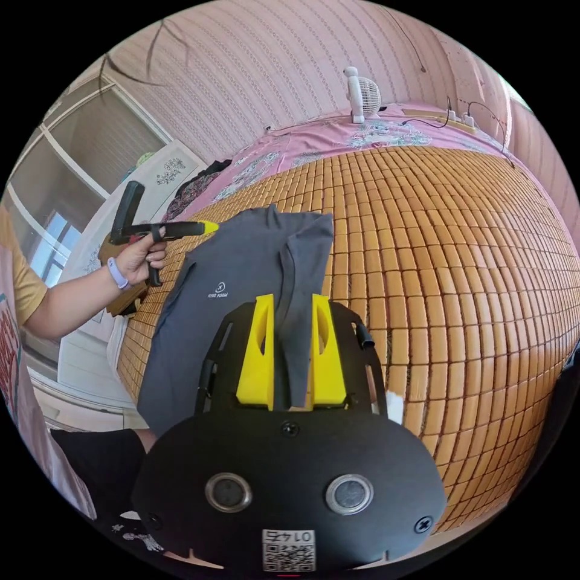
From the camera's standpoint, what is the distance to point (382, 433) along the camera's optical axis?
39 millimetres

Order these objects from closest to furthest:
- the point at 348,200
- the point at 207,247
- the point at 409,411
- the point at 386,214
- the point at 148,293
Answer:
the point at 409,411 < the point at 386,214 < the point at 348,200 < the point at 207,247 < the point at 148,293

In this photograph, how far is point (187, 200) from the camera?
0.828m

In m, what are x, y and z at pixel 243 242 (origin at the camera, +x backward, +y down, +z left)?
(-0.339, -0.112, 0.100)

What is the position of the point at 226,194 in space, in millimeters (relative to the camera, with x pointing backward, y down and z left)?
(-574, -397, 254)

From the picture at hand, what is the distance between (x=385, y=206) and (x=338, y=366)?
10.67 inches

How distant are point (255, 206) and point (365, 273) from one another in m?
0.339

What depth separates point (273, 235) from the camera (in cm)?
30.2

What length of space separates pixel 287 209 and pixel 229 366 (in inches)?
13.18

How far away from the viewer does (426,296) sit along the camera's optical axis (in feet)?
0.503

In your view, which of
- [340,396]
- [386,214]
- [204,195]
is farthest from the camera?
[204,195]

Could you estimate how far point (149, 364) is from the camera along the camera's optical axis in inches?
12.67

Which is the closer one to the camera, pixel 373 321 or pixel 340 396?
pixel 340 396

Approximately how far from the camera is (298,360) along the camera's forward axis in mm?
182

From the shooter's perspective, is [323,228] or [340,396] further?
[323,228]

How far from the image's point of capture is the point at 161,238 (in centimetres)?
22.5

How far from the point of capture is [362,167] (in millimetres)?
299

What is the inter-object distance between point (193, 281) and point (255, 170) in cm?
52.7

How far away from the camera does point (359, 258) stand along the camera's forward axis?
212 mm

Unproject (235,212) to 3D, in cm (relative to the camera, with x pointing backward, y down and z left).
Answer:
(-43.0, -23.2, 15.5)

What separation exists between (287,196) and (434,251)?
0.321m

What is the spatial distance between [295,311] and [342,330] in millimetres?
125

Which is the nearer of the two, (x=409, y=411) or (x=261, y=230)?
(x=409, y=411)
